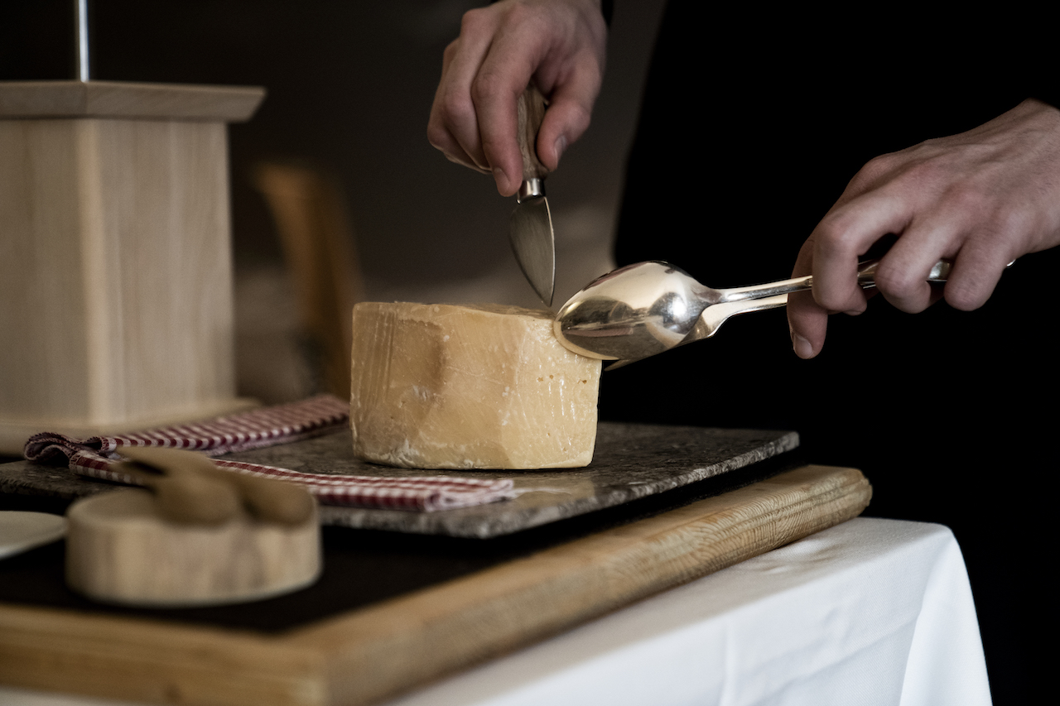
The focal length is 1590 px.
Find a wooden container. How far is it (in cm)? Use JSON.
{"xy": [182, 554], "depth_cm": 66.6}
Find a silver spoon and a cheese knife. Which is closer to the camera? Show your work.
Silver spoon: pixel (669, 308), depth ≈ 88.8 cm
Cheese knife: pixel (532, 203), depth ≈ 98.5 cm
Comparison: 88.8 < 98.5
Closer to the camera: silver spoon
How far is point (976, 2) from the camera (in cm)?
108.8
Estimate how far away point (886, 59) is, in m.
1.142
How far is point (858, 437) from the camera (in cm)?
117.5
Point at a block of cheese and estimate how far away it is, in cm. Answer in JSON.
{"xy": [469, 389], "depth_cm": 91.1}
